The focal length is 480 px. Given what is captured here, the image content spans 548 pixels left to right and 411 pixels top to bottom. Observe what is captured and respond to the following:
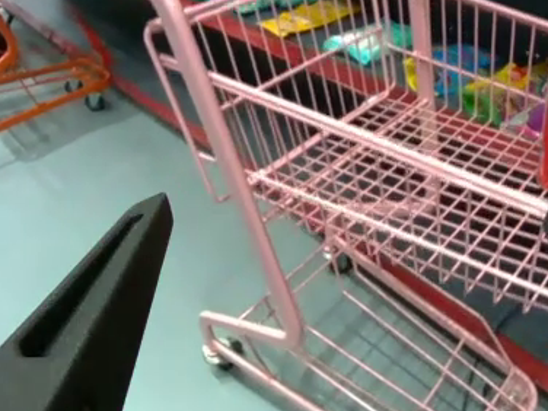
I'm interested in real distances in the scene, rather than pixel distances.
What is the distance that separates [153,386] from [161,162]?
2.756ft

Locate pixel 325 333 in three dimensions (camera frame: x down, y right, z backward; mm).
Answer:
(291, 116, -1070)

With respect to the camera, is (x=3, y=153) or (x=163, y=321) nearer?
(x=163, y=321)

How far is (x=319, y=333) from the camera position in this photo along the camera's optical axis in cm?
107.3

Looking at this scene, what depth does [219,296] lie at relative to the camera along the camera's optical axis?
1207mm

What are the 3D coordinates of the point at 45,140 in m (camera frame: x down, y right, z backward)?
(-0.237, -0.843, -1.879)

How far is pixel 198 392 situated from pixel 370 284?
0.454m

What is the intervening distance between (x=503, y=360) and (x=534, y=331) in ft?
0.422

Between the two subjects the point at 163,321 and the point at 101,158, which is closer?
the point at 163,321

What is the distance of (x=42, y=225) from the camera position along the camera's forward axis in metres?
1.533

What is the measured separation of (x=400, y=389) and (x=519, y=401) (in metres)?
0.225

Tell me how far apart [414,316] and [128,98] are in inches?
59.17

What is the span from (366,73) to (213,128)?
56.0 cm

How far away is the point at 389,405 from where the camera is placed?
917mm

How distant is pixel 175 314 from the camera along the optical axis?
1185 millimetres

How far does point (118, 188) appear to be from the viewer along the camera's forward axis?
1.610 m

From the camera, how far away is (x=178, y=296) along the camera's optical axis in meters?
1.226

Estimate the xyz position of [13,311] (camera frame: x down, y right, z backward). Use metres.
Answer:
(0.275, -0.668, -1.285)

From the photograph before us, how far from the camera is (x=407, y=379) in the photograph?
0.951 m

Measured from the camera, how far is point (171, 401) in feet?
3.336
